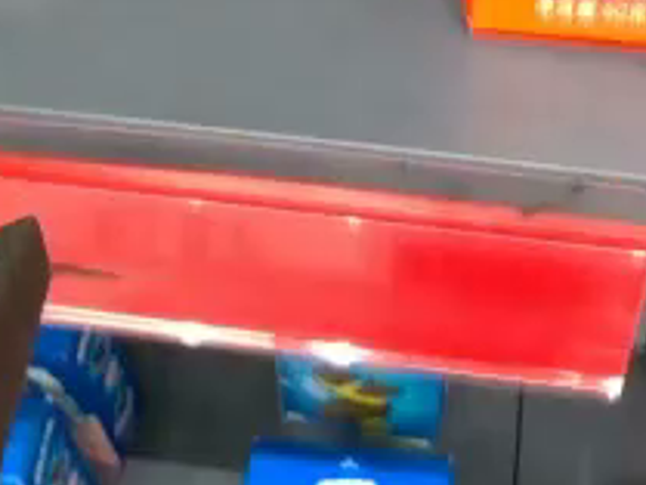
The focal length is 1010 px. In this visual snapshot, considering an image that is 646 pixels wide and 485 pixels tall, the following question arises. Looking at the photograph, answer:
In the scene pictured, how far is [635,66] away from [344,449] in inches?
11.86

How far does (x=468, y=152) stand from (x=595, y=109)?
3.1 cm

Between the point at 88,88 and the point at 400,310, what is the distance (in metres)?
0.087

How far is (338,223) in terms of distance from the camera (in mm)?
220

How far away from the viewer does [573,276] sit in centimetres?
21.6

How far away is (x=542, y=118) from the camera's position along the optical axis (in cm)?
22.2

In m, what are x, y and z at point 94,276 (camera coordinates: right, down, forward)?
(-0.053, 0.008, 0.239)

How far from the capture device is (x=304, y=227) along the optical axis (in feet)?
0.727

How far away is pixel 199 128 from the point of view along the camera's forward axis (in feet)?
0.738

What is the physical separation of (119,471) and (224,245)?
0.424 meters

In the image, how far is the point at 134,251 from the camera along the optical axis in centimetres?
23.3

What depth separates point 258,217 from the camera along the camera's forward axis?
22.3 centimetres

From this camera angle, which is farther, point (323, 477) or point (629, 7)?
point (323, 477)

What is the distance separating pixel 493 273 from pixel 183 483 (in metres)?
0.437

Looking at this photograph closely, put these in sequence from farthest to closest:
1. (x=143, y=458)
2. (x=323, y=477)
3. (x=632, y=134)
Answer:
(x=143, y=458) > (x=323, y=477) > (x=632, y=134)

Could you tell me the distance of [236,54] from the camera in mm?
237

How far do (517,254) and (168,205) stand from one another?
77 mm

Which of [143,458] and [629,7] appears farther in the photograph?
[143,458]

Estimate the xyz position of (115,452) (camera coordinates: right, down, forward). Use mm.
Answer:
(-124, 126, 608)

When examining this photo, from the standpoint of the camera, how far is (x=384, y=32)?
0.239m

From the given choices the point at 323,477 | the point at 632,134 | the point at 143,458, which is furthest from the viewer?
the point at 143,458

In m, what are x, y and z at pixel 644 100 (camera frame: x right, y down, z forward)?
(0.072, -0.032, 0.224)

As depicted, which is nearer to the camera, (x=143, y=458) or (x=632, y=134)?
(x=632, y=134)
